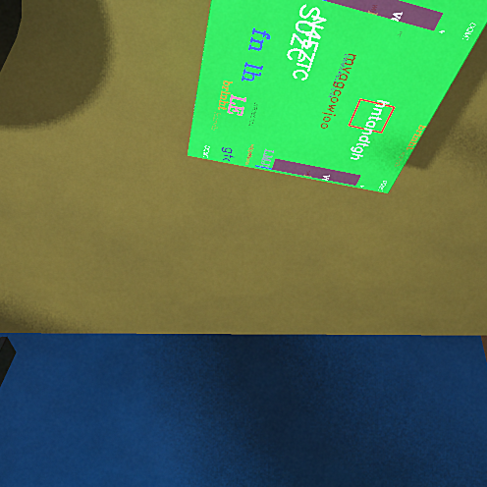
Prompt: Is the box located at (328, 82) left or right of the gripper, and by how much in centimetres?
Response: right: 1.8 centimetres

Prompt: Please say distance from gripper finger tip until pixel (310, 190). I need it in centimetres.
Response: 19.9 centimetres

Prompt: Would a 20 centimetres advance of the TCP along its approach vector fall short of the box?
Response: no

